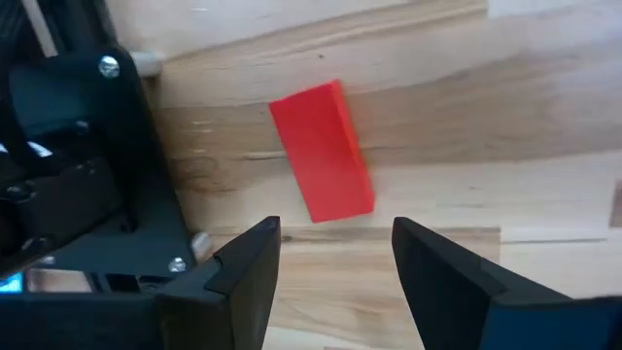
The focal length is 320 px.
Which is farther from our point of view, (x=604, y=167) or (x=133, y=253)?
(x=133, y=253)

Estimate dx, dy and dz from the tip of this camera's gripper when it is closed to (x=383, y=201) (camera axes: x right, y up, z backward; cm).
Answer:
(2.5, 0.7, -4.8)

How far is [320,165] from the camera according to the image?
0.479ft

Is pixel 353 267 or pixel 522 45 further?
pixel 353 267

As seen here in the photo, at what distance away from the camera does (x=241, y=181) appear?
0.575ft

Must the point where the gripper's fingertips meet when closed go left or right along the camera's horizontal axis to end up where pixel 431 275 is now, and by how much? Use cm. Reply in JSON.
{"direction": "right", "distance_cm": 2.0}

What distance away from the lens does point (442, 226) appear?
0.506 feet

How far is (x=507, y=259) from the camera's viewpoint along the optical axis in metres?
0.152

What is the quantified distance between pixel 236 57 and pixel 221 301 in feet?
0.413

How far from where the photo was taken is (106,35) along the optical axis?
0.517 feet

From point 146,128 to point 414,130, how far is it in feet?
0.422

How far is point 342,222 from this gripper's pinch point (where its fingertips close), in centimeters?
5.9

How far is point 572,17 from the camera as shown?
11.2 centimetres

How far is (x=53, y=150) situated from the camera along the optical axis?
14.8 centimetres

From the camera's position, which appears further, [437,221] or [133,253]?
[133,253]

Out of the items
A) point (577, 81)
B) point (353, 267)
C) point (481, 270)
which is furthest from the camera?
point (353, 267)

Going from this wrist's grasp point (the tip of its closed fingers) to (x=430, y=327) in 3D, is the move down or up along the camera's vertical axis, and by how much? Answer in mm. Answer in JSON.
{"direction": "down", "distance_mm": 20}

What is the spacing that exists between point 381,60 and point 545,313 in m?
0.111

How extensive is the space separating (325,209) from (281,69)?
0.227ft

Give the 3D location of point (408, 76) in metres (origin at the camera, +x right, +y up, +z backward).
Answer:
(0.040, 0.043, -0.133)

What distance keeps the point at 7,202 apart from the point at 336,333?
0.586 ft

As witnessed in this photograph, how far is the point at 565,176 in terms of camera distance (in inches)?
5.18

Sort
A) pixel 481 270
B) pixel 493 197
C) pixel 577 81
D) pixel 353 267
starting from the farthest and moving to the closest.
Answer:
1. pixel 353 267
2. pixel 493 197
3. pixel 577 81
4. pixel 481 270

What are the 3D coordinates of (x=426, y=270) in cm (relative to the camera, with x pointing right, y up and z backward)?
(3.0, -2.5, -8.3)

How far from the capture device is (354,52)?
135 mm

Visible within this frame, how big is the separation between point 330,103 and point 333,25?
1.29 inches

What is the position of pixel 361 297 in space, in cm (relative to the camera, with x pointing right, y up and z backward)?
(2.8, -7.0, -18.4)
